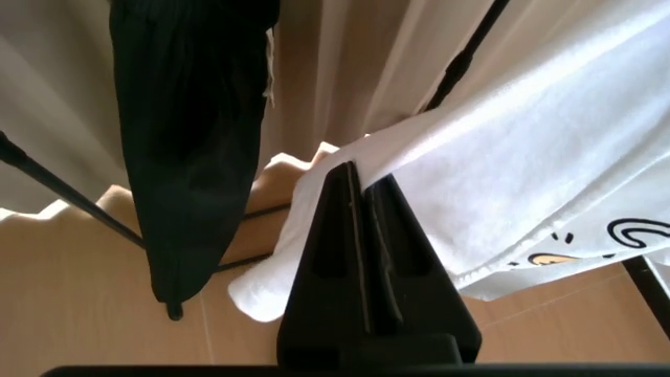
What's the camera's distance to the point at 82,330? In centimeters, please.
The point at 82,330 sits about 108.2 centimeters away.
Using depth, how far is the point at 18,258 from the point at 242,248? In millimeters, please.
Roughly 751 millimeters in a straight line.
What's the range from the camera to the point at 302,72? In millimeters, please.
Somewhere near 887 millimeters.
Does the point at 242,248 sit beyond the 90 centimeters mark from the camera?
yes
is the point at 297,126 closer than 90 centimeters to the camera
no
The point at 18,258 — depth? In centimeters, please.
I'd estimate 114.8 centimeters.
